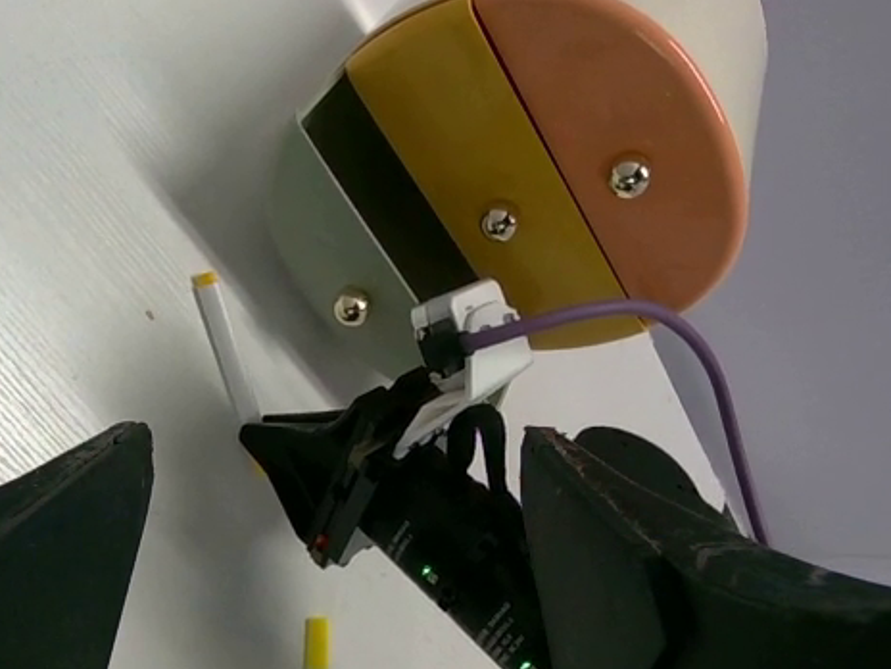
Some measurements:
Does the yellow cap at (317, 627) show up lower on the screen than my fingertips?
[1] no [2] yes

[2] yes

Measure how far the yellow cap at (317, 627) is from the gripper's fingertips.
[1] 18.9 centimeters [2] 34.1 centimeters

[2] 34.1 centimeters

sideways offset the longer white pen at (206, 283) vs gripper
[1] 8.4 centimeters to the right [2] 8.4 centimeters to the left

[2] 8.4 centimeters to the left

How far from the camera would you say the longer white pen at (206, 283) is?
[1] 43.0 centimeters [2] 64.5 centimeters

[1] 43.0 centimeters

